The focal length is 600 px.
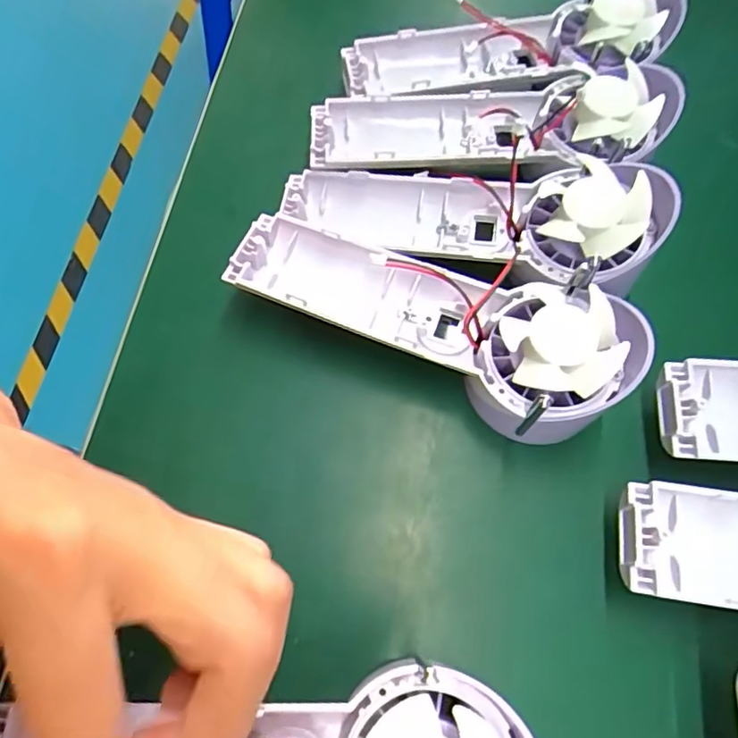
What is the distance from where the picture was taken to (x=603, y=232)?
0.254 meters

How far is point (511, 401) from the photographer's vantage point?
24.2cm

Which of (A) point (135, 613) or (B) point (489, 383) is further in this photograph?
(B) point (489, 383)

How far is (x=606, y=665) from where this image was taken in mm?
231

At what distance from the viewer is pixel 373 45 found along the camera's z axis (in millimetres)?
326

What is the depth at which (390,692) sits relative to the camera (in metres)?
0.197

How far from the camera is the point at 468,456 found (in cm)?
26.2

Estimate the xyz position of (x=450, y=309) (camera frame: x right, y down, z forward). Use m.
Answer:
(0.037, -0.027, 0.267)

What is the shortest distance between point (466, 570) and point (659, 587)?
0.071 meters

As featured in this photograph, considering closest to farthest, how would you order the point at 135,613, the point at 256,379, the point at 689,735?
the point at 135,613
the point at 689,735
the point at 256,379

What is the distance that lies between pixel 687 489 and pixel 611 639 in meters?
0.066

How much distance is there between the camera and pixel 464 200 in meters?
0.290

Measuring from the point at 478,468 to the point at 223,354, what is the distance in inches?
5.16

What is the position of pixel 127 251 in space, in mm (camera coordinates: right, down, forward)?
(-604, -293, 1488)

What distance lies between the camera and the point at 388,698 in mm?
197

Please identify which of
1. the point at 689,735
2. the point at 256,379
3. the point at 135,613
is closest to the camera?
the point at 135,613

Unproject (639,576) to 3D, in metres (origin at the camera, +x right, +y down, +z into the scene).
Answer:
(0.100, 0.077, 0.220)

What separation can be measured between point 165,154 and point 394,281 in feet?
4.257

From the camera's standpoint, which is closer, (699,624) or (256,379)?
(699,624)

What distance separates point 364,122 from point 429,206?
0.061 metres

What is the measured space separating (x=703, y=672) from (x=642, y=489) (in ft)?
0.238

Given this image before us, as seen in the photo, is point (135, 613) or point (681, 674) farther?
point (681, 674)

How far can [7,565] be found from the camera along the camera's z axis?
13.2 centimetres
